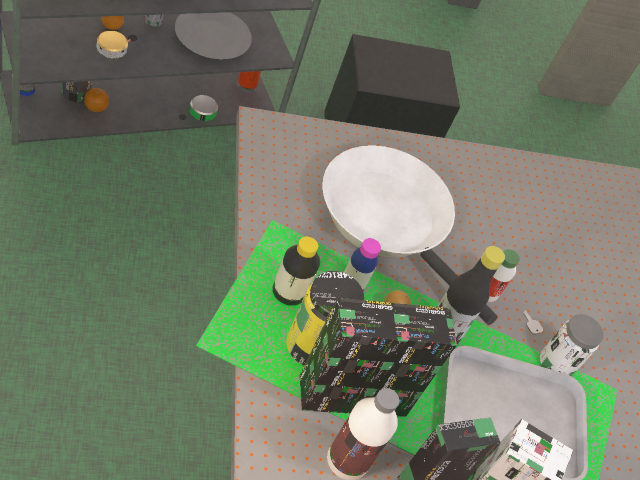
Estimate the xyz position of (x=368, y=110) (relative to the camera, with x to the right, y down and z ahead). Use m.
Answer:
(0.141, -0.378, 2.777)

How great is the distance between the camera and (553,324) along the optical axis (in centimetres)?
162.5

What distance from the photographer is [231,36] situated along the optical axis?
112.48 inches

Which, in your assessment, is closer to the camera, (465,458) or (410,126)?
(465,458)

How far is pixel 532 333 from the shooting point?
1600 mm

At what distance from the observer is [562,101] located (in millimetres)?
3473

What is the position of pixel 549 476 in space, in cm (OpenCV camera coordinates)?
(30.1, 31.0, 124.7)

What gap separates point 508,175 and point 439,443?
2.393 feet

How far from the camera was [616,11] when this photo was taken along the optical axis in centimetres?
316.6

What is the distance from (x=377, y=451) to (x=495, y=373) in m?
0.32

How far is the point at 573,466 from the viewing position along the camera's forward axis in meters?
1.46

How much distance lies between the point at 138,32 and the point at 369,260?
1.56m

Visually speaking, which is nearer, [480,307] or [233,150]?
[480,307]

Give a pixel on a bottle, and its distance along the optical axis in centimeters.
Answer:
(364, 261), 148.4 centimeters

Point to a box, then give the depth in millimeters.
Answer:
(453, 451), 1227 millimeters

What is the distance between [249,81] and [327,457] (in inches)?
73.51

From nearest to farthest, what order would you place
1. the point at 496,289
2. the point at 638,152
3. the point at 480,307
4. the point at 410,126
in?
the point at 480,307
the point at 496,289
the point at 410,126
the point at 638,152

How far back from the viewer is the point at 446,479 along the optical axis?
1313 millimetres

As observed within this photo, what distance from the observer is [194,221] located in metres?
2.70
